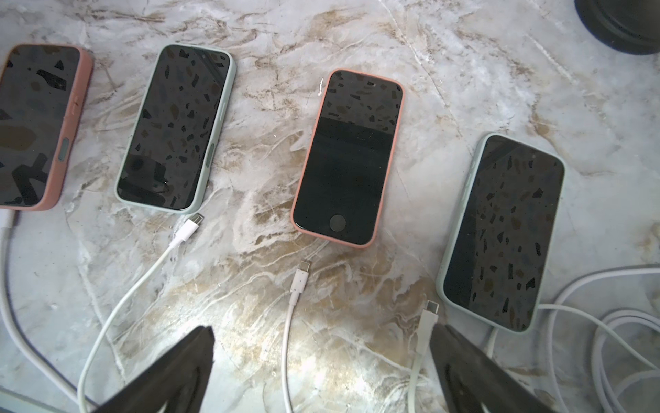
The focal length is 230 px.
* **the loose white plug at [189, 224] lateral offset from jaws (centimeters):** left by 11.9
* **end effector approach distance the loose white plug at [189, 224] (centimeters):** 10.9
